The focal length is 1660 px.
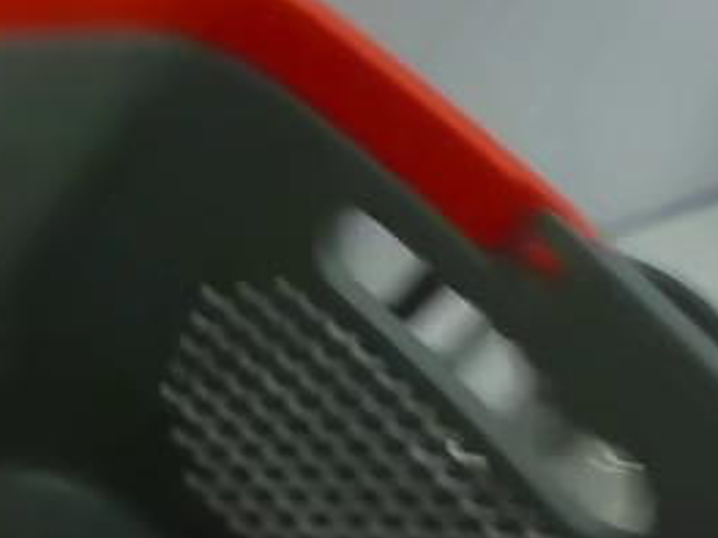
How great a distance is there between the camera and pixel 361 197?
0.450 m

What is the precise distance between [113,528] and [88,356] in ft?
0.188

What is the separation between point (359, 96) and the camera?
44.3 cm

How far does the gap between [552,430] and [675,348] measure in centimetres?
7.0

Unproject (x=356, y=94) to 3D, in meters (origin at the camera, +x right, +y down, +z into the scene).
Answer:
(-0.001, -0.047, 0.444)

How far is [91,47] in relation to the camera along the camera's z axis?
45.9 cm

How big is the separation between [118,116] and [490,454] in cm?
14.3

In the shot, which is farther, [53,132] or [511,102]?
[511,102]

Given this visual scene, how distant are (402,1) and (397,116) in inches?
5.81

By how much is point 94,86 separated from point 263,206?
0.058m

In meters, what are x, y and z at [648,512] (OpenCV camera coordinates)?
(0.071, 0.059, 0.407)

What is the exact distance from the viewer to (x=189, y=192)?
0.480 m

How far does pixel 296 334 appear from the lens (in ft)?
1.556

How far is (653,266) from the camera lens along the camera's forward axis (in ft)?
2.630

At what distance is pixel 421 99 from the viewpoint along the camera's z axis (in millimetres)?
435

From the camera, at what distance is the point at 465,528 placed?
45.2 centimetres

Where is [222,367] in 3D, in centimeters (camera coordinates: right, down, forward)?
(-4.1, 2.9, 49.2)

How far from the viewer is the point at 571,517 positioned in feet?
1.403

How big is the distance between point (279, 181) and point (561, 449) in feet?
0.352

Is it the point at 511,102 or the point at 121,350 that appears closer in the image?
the point at 121,350
